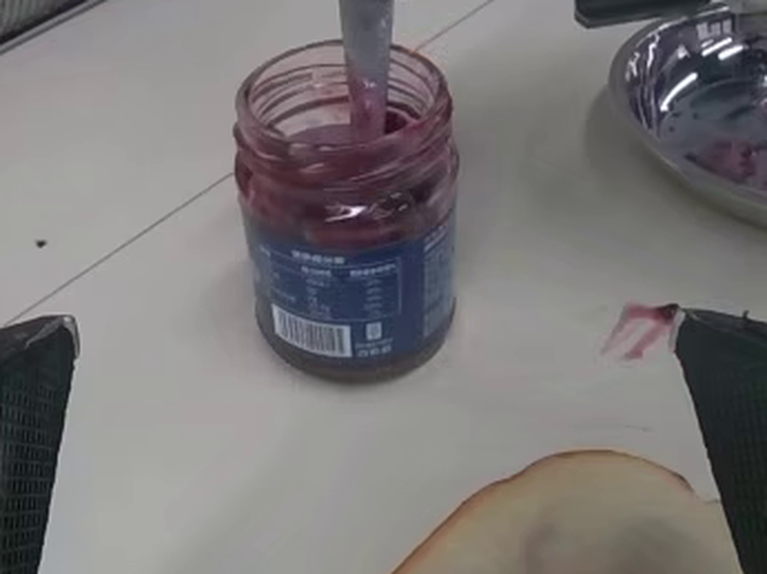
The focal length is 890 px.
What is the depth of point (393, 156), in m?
0.210
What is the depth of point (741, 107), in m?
0.323
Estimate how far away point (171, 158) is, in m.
0.349
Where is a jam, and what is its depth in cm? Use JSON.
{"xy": [346, 216], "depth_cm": 21.2}
